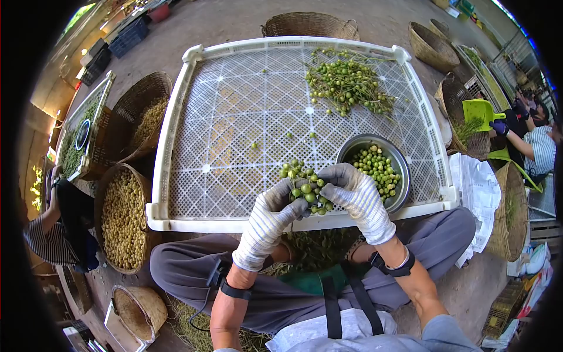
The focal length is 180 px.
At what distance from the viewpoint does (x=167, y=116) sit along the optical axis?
0.391 metres

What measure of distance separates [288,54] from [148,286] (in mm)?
1249

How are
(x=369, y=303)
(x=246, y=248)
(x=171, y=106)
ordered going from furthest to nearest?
(x=171, y=106) > (x=369, y=303) > (x=246, y=248)

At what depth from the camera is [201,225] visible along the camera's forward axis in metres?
0.335

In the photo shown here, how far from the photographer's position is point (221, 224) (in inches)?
13.21

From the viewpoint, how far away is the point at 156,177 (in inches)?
13.98

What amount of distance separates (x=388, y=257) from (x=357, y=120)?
35.1cm

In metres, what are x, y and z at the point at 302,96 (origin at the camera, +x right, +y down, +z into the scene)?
(0.025, -0.238, 0.456)

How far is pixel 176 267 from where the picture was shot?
10.73 inches

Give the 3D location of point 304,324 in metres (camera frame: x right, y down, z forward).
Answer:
(0.026, 0.312, 0.310)

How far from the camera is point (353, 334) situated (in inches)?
10.30

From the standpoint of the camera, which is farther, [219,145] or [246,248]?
[219,145]

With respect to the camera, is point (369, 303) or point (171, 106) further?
point (171, 106)

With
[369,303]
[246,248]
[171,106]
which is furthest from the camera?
[171,106]

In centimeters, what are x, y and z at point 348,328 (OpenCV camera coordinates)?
(11.8, 30.6, 27.5)

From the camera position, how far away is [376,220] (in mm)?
252

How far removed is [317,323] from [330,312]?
0.039 metres

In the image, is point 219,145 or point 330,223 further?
point 219,145

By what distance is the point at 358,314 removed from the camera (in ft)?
1.011

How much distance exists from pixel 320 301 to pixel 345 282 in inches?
6.69

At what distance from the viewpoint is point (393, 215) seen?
343 mm

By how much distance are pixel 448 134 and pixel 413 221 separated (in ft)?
1.509

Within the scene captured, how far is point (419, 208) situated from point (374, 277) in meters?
0.211
